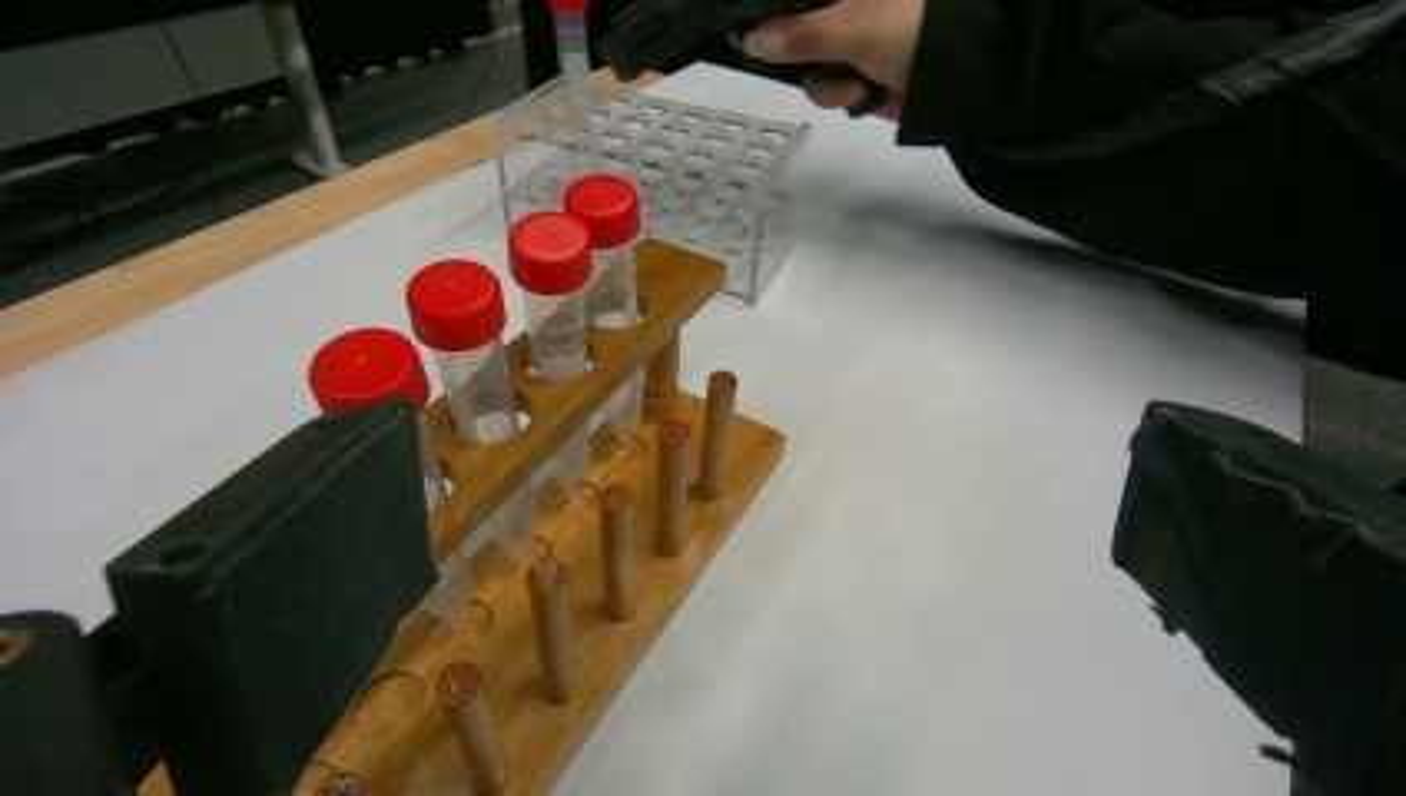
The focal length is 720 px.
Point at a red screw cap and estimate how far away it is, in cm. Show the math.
Location: (452, 290)
Edge pixels: (444, 260), (467, 350)
Apparent size = sqrt((467 - 444)**2 + (350 - 260)**2) = 93 px
True size ~ 2.2 cm
Distance from the camera = focal length * true size / apparent size = 720 * 2.2 / 93 = 17.0 cm
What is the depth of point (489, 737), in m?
0.170
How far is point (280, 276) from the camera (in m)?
0.387
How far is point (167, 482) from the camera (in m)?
0.281
